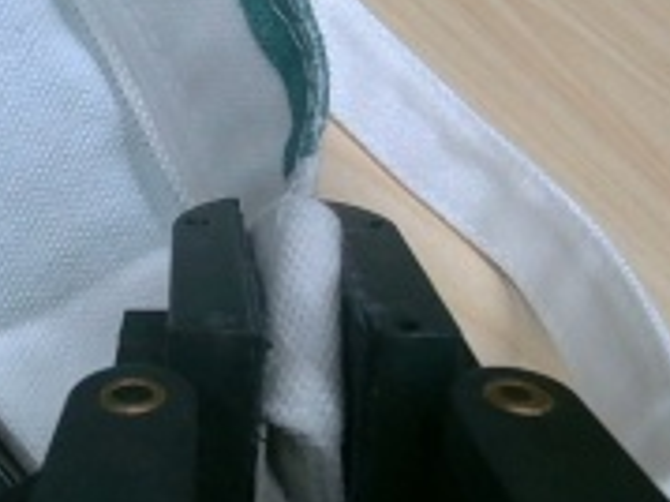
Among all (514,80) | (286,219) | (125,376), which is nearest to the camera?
(125,376)

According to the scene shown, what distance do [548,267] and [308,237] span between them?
12.2cm

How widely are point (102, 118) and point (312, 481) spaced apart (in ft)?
0.183

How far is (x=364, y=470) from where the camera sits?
0.080 metres

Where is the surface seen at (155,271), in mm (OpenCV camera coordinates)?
(-25, 3, 110)

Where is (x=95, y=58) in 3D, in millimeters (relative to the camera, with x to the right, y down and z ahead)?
(-33, -27, 108)

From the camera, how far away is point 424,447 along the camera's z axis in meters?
0.079

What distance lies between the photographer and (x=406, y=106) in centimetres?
20.7

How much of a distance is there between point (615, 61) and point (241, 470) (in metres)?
0.196

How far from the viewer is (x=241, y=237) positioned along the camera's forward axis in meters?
0.094

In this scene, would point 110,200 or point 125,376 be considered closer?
point 125,376

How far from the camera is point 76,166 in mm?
106

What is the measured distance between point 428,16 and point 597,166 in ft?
0.192

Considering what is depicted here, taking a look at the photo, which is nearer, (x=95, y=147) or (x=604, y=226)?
(x=95, y=147)

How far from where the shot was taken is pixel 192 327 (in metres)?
0.074

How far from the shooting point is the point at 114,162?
10.8 cm

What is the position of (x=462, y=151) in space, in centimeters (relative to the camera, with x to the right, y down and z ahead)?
(3.0, -2.5, 20.7)

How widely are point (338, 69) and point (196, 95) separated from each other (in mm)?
100

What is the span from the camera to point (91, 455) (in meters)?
0.062

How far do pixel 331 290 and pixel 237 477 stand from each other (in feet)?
0.074

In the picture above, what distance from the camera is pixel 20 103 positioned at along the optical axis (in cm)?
10.5

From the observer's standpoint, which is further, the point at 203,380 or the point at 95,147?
the point at 95,147

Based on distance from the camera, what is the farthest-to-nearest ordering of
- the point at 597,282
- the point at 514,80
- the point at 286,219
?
the point at 514,80 → the point at 597,282 → the point at 286,219
